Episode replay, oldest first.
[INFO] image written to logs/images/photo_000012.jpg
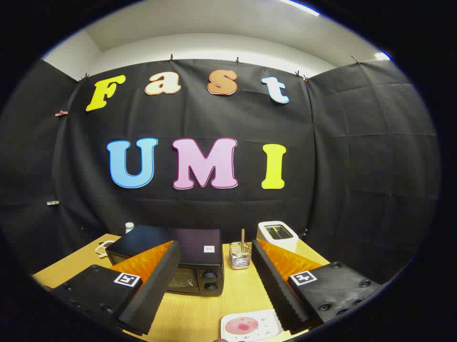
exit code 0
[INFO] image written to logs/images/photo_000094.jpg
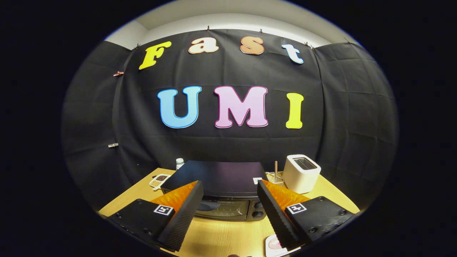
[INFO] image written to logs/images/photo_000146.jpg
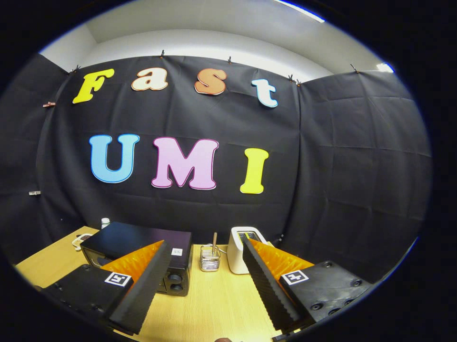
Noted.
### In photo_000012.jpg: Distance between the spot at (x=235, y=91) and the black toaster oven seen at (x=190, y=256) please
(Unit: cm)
106.1cm

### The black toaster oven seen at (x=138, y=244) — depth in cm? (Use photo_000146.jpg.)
36.6cm

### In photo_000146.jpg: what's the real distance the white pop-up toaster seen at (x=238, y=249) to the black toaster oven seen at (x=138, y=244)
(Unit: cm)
33.9cm

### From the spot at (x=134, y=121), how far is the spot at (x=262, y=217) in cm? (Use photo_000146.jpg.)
107.3cm

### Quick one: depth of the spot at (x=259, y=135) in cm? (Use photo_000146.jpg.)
98.0cm

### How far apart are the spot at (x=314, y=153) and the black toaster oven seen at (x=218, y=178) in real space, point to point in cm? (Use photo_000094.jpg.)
95.6cm

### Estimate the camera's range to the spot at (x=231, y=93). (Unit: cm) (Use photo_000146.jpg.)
92.2cm

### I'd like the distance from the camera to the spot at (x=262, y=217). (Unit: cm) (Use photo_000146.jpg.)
99.4cm

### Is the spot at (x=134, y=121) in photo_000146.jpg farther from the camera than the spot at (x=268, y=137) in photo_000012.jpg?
no

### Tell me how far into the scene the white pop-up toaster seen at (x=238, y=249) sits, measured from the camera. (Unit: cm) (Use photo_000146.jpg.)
48.8cm

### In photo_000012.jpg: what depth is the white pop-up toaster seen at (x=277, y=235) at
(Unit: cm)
50.6cm

